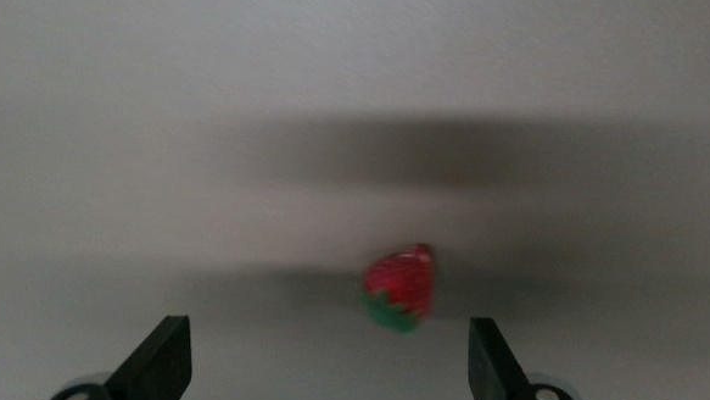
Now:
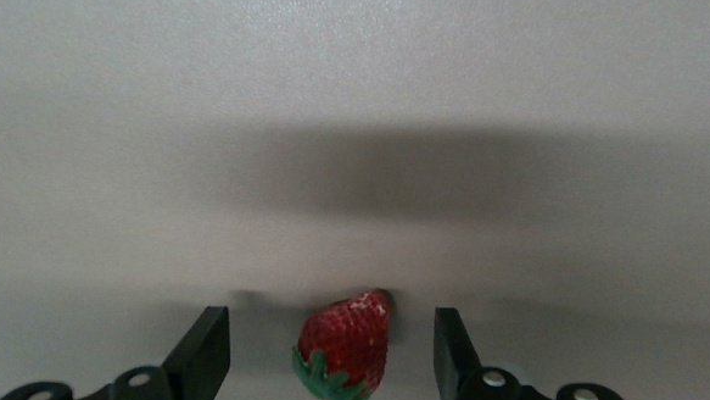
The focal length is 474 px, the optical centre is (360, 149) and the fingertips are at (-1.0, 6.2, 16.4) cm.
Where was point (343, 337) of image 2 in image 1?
[396, 279]
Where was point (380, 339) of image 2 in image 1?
[426, 281]
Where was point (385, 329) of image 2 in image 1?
[429, 273]
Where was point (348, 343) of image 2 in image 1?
[401, 283]
